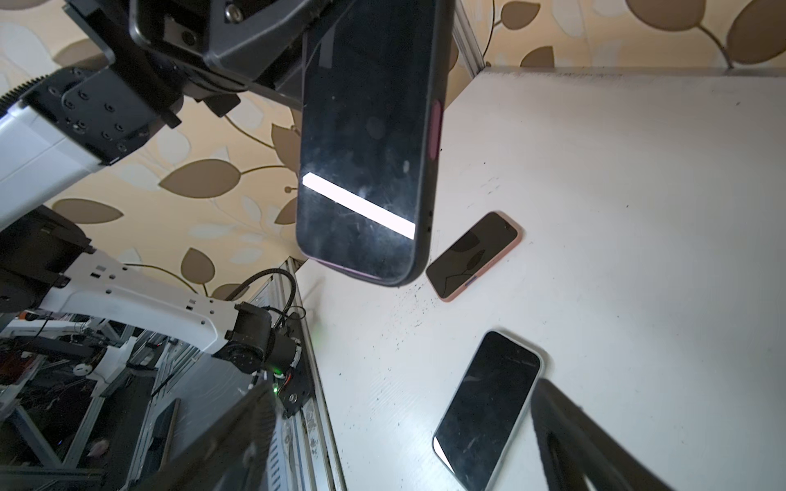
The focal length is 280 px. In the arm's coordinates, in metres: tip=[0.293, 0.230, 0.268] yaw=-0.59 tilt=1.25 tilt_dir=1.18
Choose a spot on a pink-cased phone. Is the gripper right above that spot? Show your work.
Pink-cased phone: pixel (517, 227)
Where the gripper would land: (546, 460)
Offset right in the image: about 0.047 m, after correcting for the viewing angle (in raw pixels, the point is left of the landing spot)
Offset up in the image: about 0.262 m
Image right, in the arm's axes = (cos(yaw), sin(yaw)) = (cos(-0.59), sin(-0.59)) = (0.831, -0.556)
Image up, in the arm's axes = (-sin(yaw), cos(yaw)) = (0.556, 0.831)
Move = offset right * image right + offset up * image up = 0.047 * (0.831, -0.556) + 0.262 * (0.556, 0.831) = (0.185, 0.192) m
Target = tip + move = (0.293, 0.230) + (0.185, 0.192) = (0.478, 0.422) m
Length of the move = sqrt(0.185^2 + 0.192^2) = 0.267 m
Lined up (within 0.02 m)? 0.267 >= 0.02, so no
